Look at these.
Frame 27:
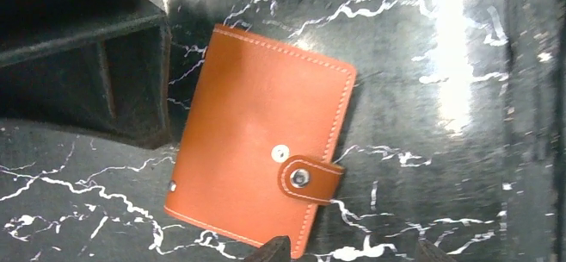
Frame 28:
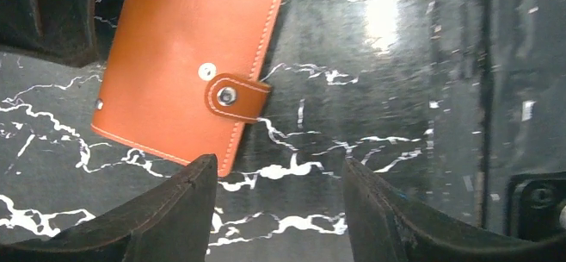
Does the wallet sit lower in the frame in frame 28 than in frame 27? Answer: No.
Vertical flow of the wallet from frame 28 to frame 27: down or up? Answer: Down.
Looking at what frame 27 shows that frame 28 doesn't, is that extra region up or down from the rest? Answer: Up.
